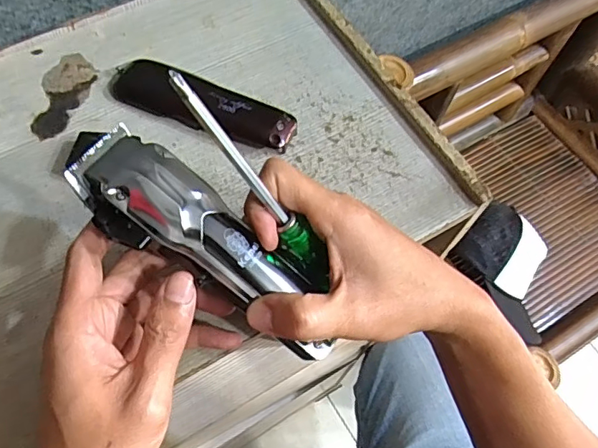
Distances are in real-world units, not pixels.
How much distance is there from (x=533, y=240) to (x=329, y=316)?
717mm

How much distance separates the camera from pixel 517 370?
1.059 feet

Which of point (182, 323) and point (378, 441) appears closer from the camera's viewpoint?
point (182, 323)

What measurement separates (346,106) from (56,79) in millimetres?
228

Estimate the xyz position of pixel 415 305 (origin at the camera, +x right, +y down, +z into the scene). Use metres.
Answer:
(0.063, 0.044, 0.289)

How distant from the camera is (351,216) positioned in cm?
28.3

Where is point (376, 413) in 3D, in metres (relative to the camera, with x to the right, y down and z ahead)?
(0.101, 0.248, 0.698)

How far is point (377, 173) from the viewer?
38.7cm

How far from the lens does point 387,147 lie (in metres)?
0.397

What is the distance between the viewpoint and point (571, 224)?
3.460 feet

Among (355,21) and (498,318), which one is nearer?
(498,318)

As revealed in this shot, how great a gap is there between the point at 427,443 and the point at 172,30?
52.5 cm

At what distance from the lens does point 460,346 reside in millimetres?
324

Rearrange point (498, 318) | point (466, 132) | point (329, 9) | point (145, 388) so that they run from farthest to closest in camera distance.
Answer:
point (466, 132), point (329, 9), point (498, 318), point (145, 388)

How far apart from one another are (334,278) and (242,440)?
0.959 metres

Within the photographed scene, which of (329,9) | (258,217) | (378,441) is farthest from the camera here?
(378,441)

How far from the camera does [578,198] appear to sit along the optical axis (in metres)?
1.085

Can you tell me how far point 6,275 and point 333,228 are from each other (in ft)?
0.724

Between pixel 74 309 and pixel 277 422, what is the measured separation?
94.5cm

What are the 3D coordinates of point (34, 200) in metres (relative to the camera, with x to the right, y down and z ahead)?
(-0.186, -0.016, 0.364)

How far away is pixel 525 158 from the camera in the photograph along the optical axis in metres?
1.117

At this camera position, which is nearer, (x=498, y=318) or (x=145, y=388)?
(x=145, y=388)

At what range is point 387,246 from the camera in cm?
28.8
